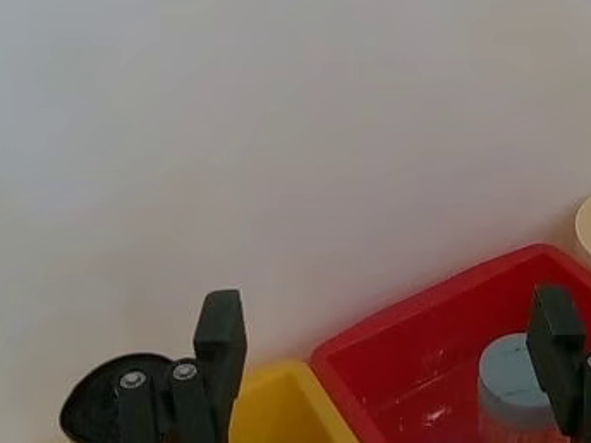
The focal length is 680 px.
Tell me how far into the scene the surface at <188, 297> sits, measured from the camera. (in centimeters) 36.7 centimeters.
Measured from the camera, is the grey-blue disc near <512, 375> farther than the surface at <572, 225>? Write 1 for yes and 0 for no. 0
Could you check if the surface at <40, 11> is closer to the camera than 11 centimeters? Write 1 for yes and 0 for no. 0
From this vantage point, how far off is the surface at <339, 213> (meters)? 0.391 meters.
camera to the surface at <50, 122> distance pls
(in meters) 0.297 meters.
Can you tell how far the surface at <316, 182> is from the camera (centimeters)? 37.5 centimeters.
